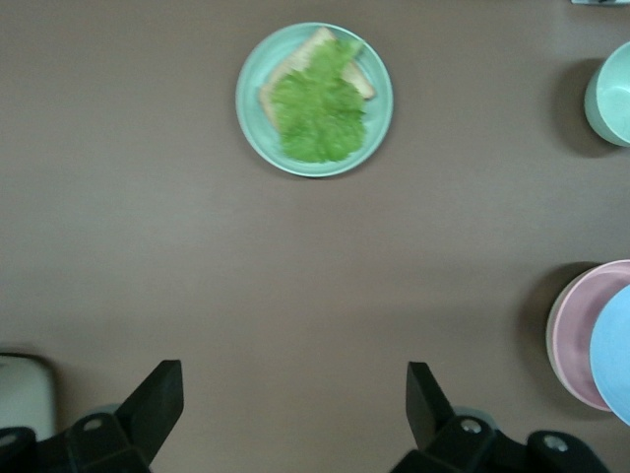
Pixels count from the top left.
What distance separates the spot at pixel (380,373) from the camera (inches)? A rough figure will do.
20 in

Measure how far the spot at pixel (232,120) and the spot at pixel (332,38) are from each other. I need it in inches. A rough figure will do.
7 in

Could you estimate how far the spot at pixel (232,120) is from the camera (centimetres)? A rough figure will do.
51 cm

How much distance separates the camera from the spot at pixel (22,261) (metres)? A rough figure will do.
0.51 m

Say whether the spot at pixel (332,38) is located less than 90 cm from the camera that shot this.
yes

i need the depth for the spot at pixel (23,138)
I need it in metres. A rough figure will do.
0.51 m

